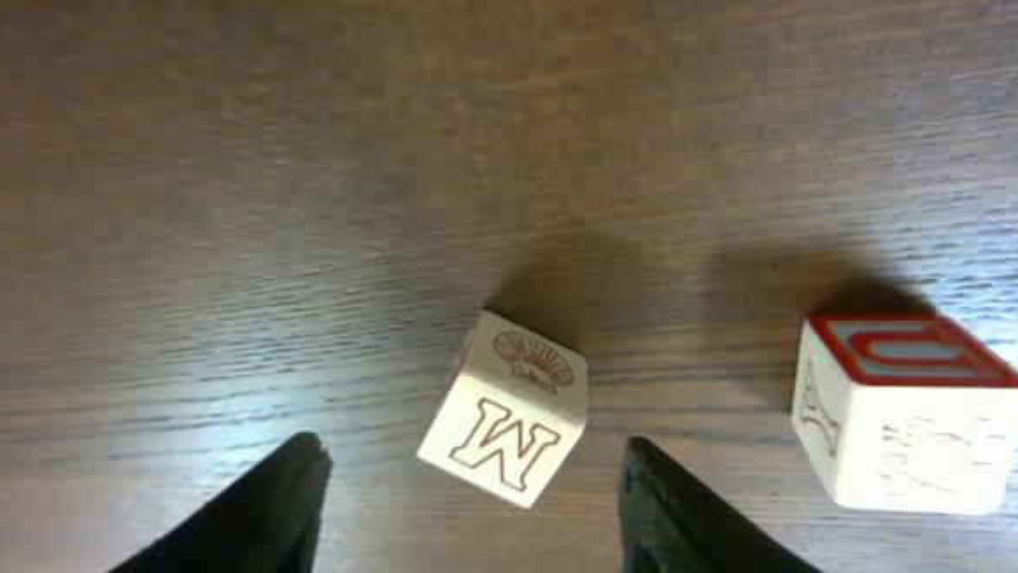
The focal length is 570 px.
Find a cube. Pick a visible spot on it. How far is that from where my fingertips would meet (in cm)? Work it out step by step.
Where the fingertips would meet: at (466, 464), depth ≈ 9.5 cm
Cube: at (510, 416), depth ≈ 12.4 cm
Forward = object depth - fingertip depth = 12.4 - 9.5 = 2.9 cm
Right of the fingertips ≈ 1.0 cm
Down from the fingertips ≈ 0.0 cm
Total distance = √(forward² + right² + down²) = √(2.9² + 1.0² + 0.0²) = 3.1 cm
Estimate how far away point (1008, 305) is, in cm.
12.6
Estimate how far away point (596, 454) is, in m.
0.161
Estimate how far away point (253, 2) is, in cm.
13.3
